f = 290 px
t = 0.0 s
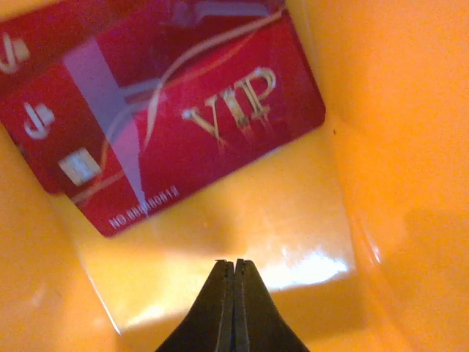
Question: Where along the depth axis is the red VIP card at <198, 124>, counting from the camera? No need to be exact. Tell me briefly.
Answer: About 0.09m.

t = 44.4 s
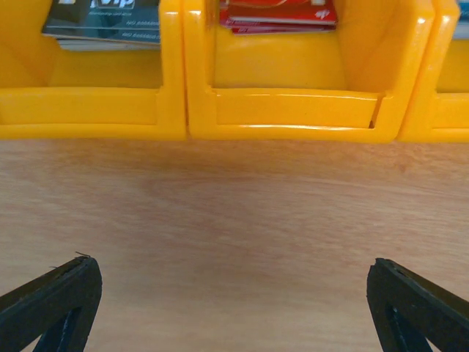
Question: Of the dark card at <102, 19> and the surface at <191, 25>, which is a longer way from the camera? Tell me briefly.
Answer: Looks like the dark card at <102, 19>.

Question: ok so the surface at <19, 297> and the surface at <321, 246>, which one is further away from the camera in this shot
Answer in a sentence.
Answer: The surface at <321, 246>, it's more distant.

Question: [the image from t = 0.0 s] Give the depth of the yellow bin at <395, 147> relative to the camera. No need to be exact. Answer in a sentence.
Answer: Its depth is about 0.08m.

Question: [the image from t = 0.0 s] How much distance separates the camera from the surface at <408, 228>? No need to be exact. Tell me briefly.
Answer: Roughly 0.09m.

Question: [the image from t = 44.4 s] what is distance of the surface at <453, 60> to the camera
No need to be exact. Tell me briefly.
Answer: Depth: 0.22m.

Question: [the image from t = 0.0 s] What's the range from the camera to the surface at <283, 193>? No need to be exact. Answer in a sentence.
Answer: The camera is 0.11m from the surface at <283, 193>.

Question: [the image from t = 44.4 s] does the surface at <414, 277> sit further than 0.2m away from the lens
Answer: No.

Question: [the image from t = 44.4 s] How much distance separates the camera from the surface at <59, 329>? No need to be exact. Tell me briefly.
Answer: Close to 0.08m.

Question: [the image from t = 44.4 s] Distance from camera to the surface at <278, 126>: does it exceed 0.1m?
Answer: Yes.

